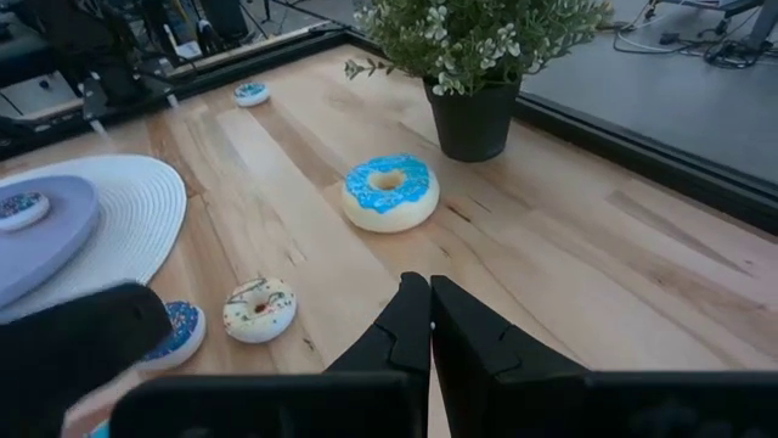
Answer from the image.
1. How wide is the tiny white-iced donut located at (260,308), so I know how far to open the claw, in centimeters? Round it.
5
